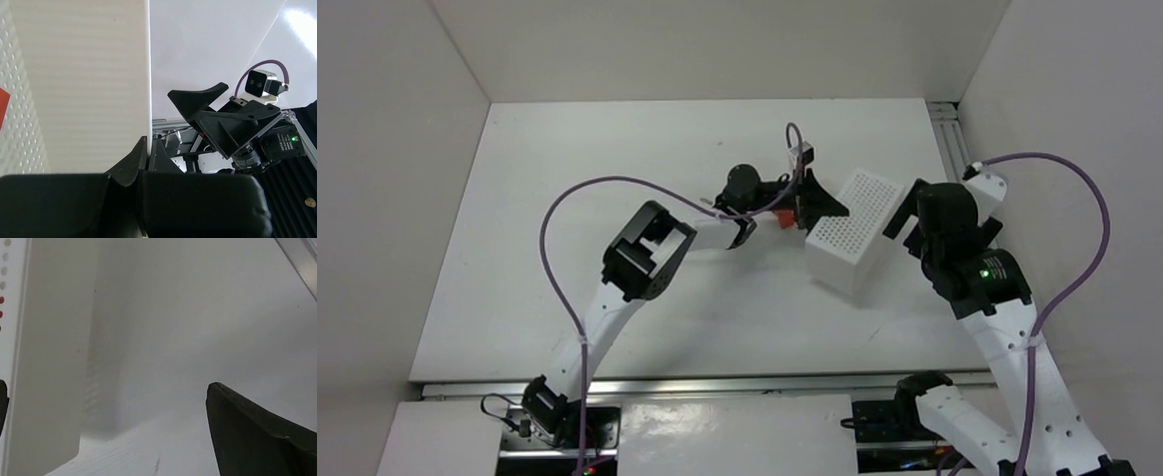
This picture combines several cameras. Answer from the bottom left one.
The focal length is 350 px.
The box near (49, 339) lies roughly 11.4 cm from the fingertips.
